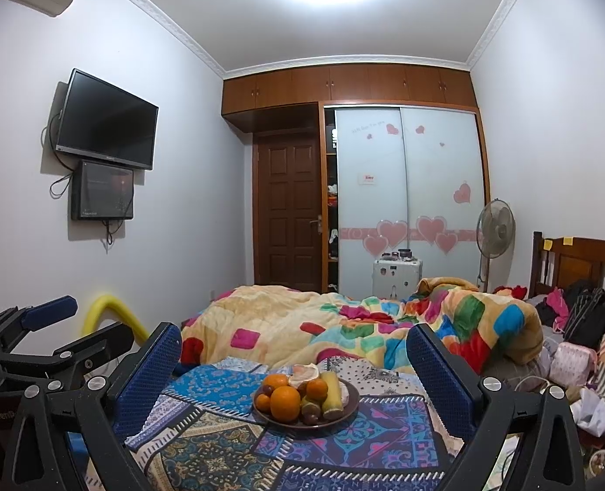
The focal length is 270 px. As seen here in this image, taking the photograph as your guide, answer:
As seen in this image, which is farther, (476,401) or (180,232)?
(180,232)

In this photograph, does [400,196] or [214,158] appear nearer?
[400,196]

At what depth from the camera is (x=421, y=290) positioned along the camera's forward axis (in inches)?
51.11

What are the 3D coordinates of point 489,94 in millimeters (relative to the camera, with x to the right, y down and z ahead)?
(1642, -1322, 1656)

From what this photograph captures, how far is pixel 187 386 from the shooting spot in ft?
1.612

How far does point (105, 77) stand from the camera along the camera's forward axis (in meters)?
1.005

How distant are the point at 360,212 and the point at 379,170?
1.347ft

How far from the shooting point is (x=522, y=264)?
4.851 ft

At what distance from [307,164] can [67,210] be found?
2.454m

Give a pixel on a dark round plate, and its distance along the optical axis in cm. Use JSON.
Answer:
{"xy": [352, 402], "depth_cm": 42.4}

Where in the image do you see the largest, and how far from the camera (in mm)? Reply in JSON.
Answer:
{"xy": [285, 404], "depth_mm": 373}

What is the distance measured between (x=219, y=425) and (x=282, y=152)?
2983 mm

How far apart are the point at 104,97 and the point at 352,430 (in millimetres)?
1665

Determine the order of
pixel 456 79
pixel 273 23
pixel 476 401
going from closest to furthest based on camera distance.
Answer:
pixel 476 401
pixel 273 23
pixel 456 79

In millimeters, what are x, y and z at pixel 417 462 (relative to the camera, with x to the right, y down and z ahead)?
(167, 305, 263)

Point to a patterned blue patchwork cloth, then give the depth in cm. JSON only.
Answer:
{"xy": [213, 456], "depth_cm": 28.9}

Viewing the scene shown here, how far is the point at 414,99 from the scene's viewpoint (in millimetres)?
2076

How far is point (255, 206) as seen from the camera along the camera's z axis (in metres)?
3.116

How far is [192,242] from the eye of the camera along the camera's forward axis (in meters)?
2.084

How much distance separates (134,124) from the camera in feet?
4.054
